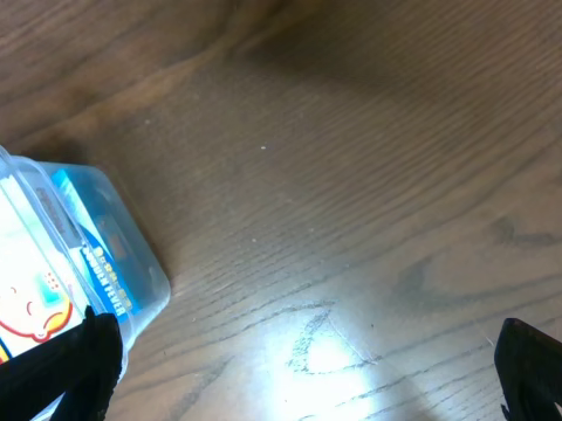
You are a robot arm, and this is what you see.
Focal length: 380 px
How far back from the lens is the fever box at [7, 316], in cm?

The depth is 24.9 centimetres.

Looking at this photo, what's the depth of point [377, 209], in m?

Depth: 0.253 metres.

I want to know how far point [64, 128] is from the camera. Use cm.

About 26.7 centimetres from the camera.

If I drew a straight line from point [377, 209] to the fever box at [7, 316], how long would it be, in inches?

Roughly 9.7 inches.

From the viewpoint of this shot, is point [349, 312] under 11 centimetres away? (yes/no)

no

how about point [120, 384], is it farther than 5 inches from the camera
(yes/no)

yes

